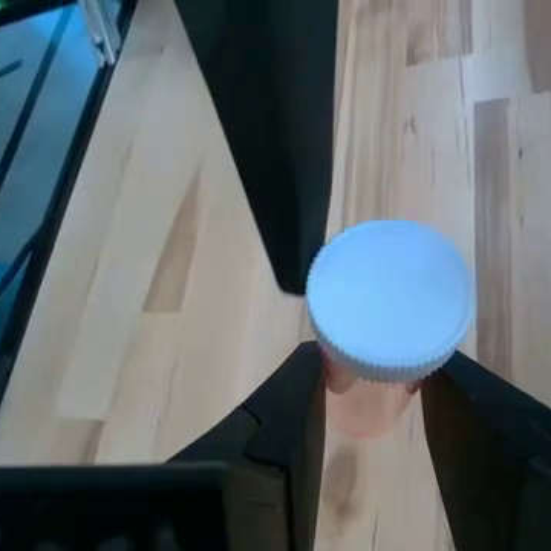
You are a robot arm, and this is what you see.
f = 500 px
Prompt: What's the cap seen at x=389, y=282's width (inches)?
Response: 1.0 inches.

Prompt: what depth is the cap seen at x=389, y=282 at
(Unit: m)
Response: 0.075 metres.

